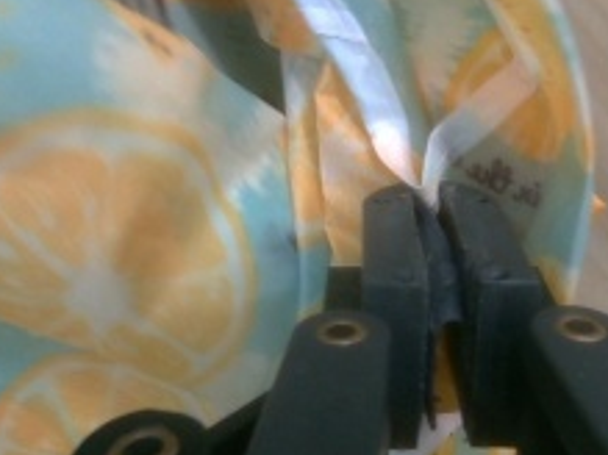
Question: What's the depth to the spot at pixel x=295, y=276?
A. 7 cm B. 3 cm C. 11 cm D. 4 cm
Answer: C. 11 cm

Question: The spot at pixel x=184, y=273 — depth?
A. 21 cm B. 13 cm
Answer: B. 13 cm

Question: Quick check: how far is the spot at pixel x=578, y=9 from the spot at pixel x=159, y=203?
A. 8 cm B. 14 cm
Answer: B. 14 cm

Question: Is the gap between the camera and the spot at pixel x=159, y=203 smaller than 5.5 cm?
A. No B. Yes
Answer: A. No

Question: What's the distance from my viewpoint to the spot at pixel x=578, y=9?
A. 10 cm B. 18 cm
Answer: B. 18 cm

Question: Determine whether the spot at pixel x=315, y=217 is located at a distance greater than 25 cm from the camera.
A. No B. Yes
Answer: A. No

